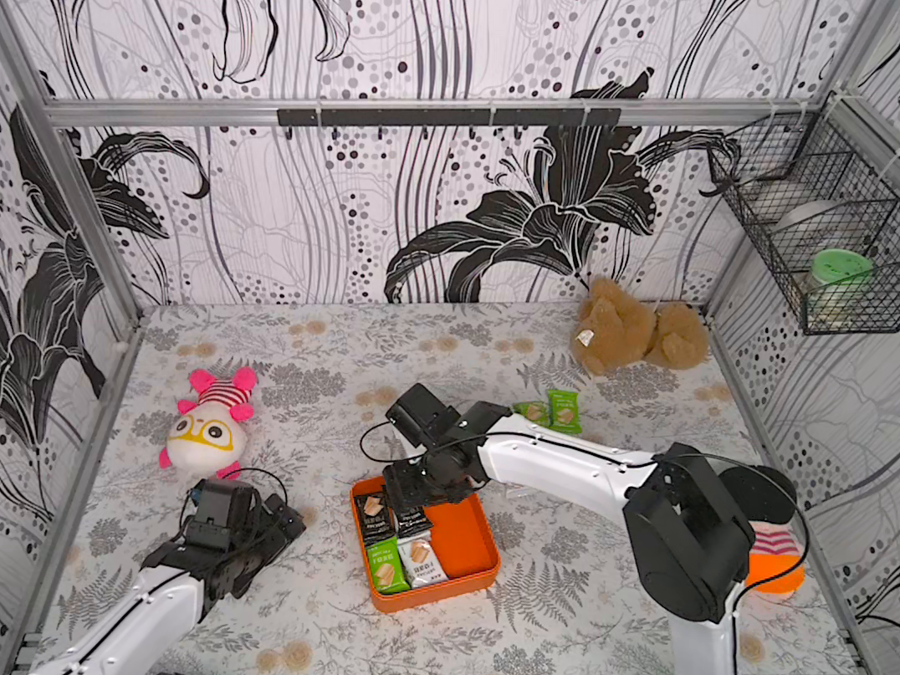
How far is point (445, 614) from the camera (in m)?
0.858
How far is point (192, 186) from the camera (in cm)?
105.9
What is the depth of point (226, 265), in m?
1.195
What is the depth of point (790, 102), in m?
0.942
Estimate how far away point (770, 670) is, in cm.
80.7
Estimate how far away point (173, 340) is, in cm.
119.0
